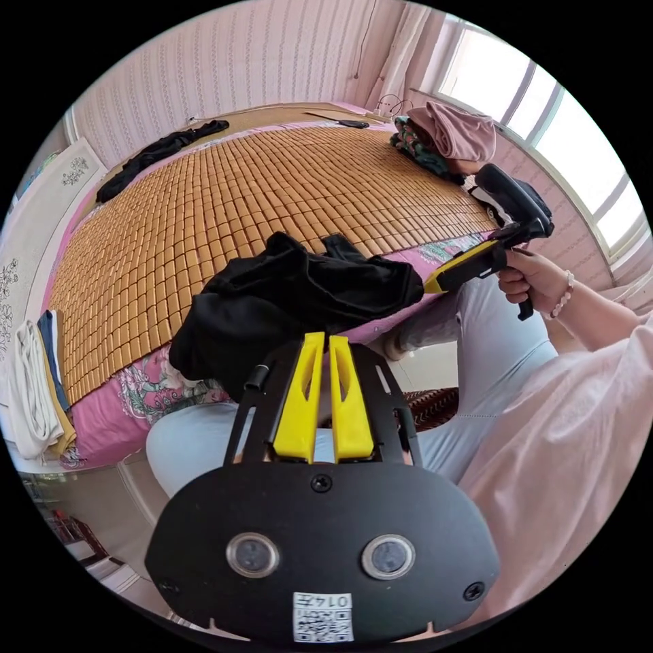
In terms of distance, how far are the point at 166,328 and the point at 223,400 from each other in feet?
0.508

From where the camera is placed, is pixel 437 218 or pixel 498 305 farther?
pixel 437 218

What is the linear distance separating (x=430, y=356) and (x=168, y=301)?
1.091 metres

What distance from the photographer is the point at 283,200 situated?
37.7 centimetres

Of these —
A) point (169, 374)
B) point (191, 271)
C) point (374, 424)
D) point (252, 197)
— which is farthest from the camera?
point (252, 197)

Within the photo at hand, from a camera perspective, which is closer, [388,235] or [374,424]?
[374,424]

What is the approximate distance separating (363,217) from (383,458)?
448 millimetres

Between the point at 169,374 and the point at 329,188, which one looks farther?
the point at 329,188

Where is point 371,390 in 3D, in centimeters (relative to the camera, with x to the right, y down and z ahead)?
(1.9, 2.5, 8.2)

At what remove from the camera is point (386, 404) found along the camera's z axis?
7.6 centimetres

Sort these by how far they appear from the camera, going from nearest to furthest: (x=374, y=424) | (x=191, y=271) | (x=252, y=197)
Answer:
1. (x=374, y=424)
2. (x=191, y=271)
3. (x=252, y=197)

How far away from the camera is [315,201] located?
0.384m

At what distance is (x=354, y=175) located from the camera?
0.448m

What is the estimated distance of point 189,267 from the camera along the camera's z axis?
0.291 meters

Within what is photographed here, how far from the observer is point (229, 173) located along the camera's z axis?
0.406 meters

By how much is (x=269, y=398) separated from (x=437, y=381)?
1056 millimetres

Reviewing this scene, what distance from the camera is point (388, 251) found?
1.167 ft

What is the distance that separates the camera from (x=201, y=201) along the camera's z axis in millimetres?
355

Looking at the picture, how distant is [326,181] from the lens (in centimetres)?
42.4

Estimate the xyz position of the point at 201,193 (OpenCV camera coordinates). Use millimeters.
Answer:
(-348, -381, 368)

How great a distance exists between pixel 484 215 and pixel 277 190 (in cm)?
73.7

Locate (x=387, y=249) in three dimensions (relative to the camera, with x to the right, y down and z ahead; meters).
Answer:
(0.117, -0.170, 0.357)

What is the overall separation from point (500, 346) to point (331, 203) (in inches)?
18.10
